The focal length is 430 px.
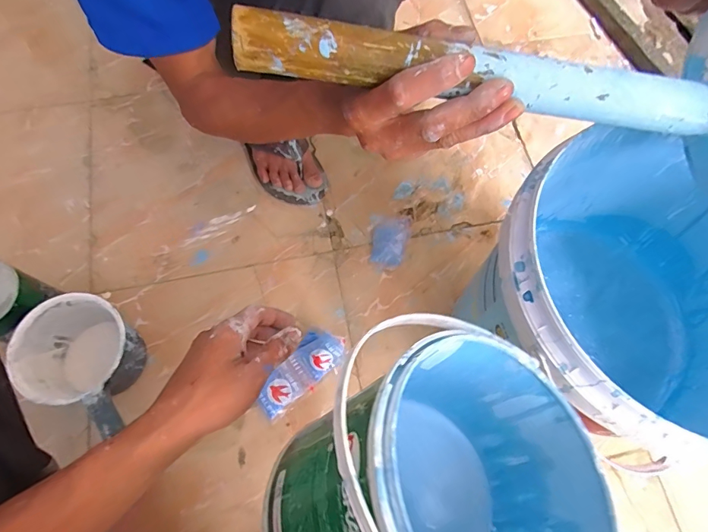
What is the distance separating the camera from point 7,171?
0.791 meters

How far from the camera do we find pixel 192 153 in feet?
2.655

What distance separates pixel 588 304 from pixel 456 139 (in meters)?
0.424

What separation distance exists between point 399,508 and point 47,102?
1.009m

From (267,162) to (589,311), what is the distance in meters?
0.565

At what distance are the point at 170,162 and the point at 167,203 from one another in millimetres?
85

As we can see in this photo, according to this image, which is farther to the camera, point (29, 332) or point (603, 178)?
point (29, 332)

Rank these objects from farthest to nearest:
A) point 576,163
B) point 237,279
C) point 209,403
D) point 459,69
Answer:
point 237,279 > point 576,163 > point 209,403 > point 459,69

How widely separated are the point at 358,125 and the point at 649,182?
1.297 feet

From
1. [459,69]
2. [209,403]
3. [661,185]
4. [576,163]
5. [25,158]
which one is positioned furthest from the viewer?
[25,158]

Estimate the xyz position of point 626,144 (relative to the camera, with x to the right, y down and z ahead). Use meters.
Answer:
(0.281, -0.126, 0.444)

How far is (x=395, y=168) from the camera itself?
79.6cm

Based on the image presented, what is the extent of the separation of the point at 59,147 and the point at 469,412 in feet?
2.784

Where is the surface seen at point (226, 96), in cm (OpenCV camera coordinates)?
(-13.2, -17.7, 44.9)

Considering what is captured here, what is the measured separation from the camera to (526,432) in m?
0.347

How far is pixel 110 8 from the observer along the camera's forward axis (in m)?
0.414

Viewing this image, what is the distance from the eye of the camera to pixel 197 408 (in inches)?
12.98

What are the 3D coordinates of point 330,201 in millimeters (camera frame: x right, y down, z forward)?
(-42, -115, 773)

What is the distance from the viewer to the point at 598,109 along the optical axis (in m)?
0.277

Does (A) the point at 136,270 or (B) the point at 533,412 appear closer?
(B) the point at 533,412

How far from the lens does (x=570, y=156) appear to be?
43.5 centimetres

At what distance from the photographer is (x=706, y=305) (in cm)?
52.8

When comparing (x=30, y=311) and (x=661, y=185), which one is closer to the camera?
(x=661, y=185)
